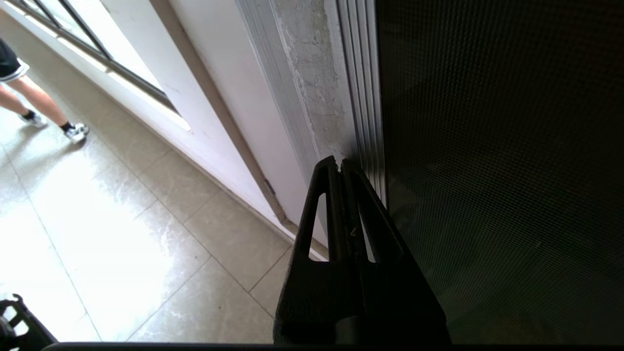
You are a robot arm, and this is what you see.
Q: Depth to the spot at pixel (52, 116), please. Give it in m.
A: 2.44 meters.
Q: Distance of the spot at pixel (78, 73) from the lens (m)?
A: 3.13 meters.
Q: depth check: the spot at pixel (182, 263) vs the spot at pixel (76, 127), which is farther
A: The spot at pixel (76, 127).
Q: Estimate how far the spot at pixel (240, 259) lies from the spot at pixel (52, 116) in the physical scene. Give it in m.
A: 2.07 meters.
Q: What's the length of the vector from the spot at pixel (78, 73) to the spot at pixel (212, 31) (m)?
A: 3.33 meters.
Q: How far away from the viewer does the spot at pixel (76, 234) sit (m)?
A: 1.85 meters.
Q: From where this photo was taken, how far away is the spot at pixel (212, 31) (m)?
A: 0.63 meters.
